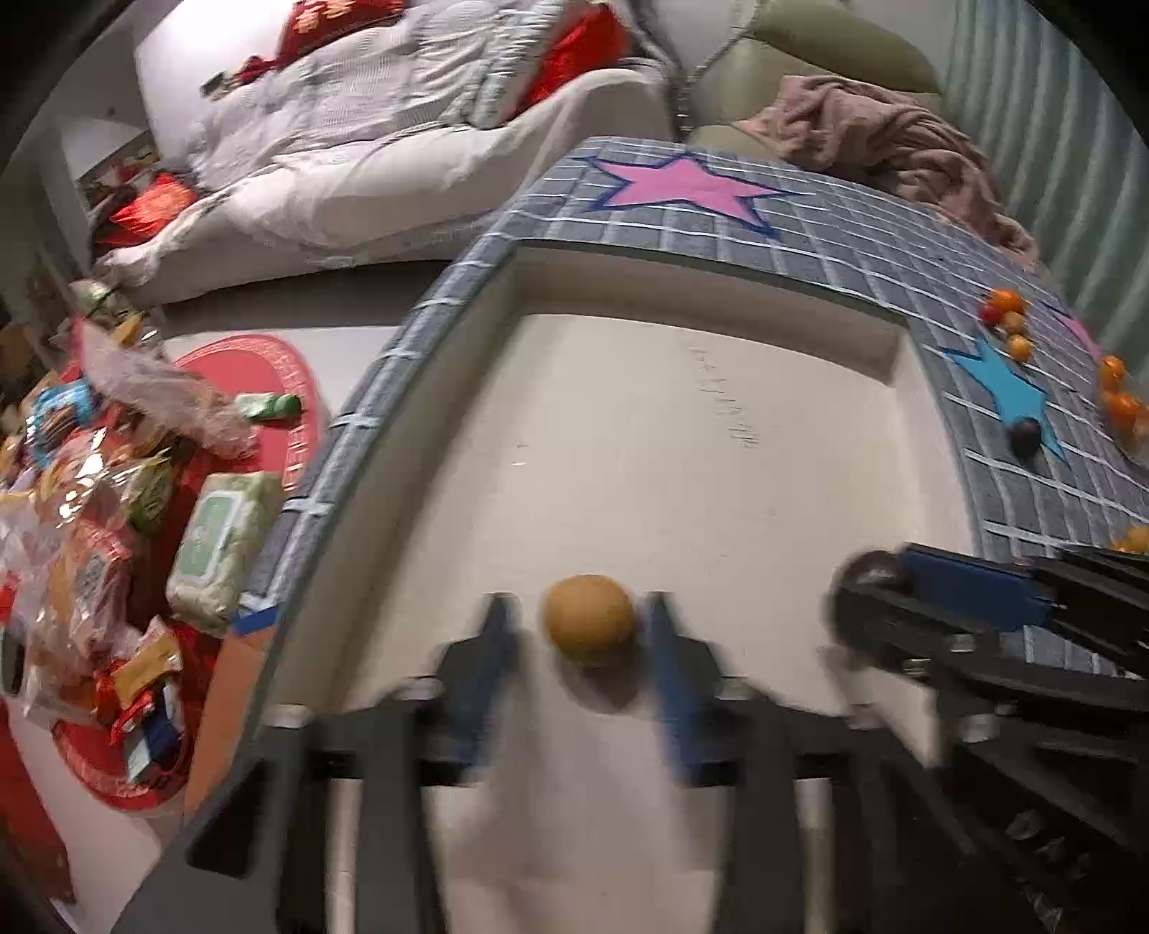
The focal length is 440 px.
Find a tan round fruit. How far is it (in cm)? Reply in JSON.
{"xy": [591, 620], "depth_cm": 10.7}
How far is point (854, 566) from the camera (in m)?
0.113
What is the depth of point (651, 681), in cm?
11.9
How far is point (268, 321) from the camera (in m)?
1.193
